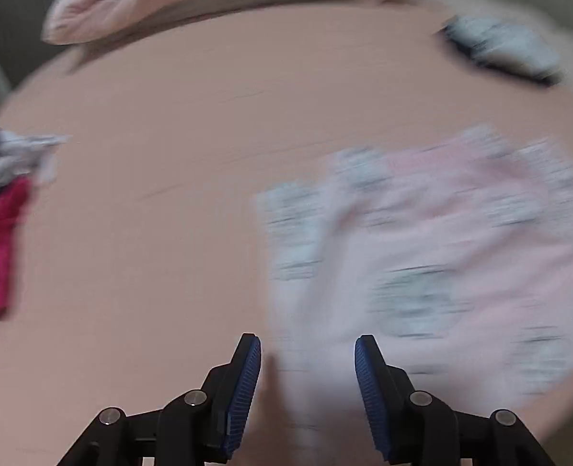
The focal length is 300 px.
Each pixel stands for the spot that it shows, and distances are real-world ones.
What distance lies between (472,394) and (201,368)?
6.49 inches

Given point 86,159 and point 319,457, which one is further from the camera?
point 86,159

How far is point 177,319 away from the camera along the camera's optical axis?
0.18m

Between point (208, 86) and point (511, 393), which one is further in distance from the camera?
point (208, 86)

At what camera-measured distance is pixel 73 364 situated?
0.16m

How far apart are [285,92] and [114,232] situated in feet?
0.79

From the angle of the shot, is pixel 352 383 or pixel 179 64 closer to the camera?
pixel 352 383

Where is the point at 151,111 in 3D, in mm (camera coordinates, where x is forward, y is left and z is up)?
(338, 181, 164)

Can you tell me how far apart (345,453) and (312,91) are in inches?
13.58

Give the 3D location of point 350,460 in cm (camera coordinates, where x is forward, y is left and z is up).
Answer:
(12.1, -3.3, -12.3)

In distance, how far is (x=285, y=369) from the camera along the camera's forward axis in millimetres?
155

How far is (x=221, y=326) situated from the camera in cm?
17.5

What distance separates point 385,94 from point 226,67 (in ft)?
0.77

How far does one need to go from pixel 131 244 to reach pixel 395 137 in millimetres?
254

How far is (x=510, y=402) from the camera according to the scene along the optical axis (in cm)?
11.7

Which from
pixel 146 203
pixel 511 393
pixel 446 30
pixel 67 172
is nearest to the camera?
pixel 511 393

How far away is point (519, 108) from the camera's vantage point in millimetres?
295

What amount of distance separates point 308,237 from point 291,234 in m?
0.01

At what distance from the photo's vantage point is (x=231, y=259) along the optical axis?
0.20 m

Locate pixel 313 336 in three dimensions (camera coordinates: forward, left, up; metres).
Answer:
(0.163, -0.015, -0.060)

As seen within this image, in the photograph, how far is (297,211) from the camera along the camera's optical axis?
216 mm

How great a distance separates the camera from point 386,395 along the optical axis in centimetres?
7.6

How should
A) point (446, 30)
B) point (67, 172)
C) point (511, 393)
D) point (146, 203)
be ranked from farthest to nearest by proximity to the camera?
1. point (446, 30)
2. point (67, 172)
3. point (146, 203)
4. point (511, 393)
